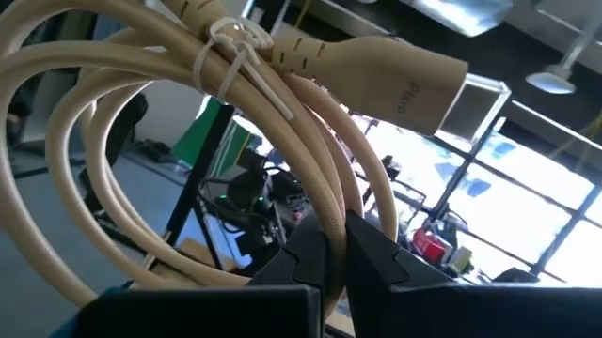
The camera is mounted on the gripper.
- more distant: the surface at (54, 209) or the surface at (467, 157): the surface at (467, 157)
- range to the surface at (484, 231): 3.59 m
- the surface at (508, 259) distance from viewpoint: 3.50 m
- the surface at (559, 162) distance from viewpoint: 3.37 m
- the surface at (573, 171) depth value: 3.37 m
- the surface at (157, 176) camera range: 3.26 m
